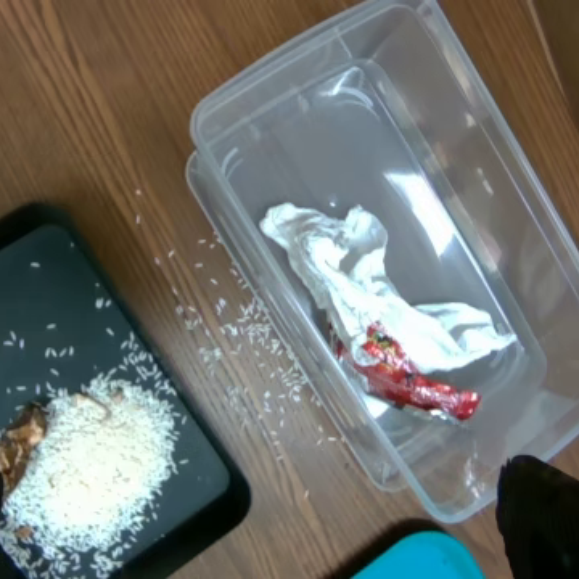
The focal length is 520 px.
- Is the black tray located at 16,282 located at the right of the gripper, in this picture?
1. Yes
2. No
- 2. No
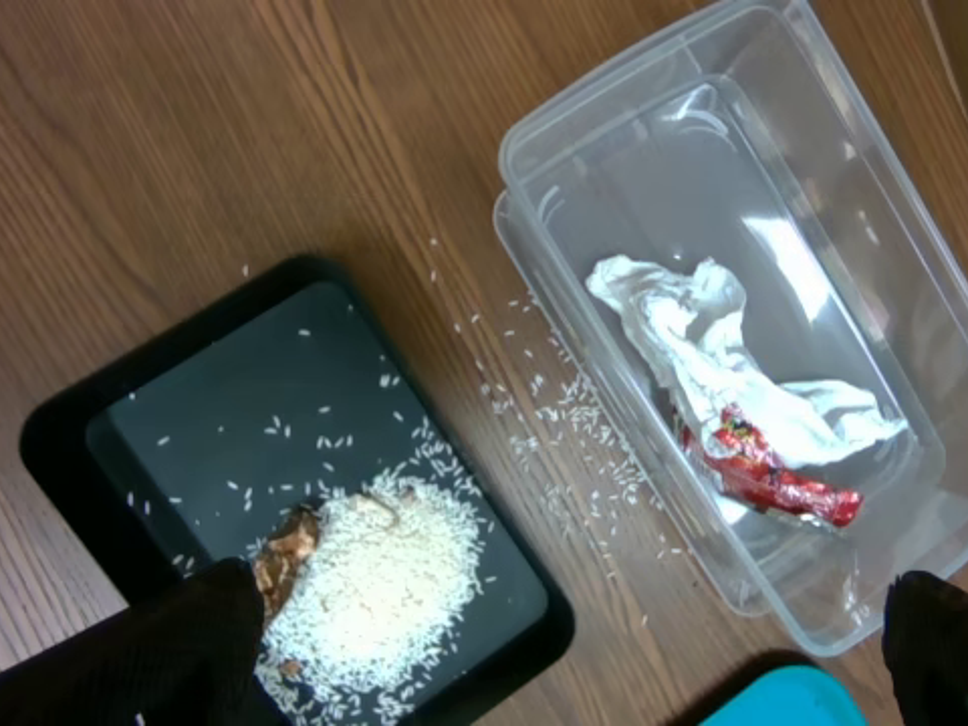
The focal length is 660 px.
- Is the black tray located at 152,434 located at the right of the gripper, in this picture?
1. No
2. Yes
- 1. No
